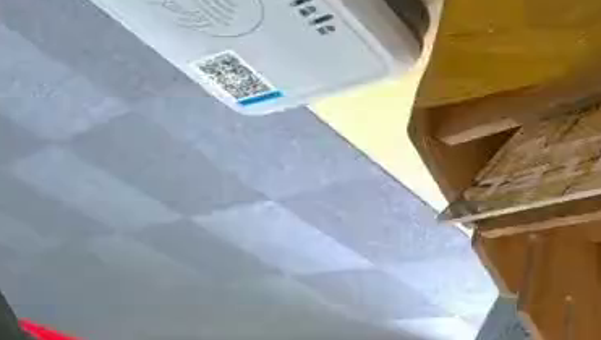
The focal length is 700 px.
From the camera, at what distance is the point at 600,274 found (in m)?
0.220

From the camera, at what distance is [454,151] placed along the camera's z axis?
0.178 meters

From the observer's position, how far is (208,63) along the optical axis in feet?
0.827

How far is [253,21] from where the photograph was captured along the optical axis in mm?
224

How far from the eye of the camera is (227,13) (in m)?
0.225

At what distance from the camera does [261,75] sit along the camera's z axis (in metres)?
0.248

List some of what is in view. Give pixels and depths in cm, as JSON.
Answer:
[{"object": "white sensor", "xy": [234, 0], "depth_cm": 21.8}]

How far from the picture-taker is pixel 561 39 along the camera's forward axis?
155 millimetres
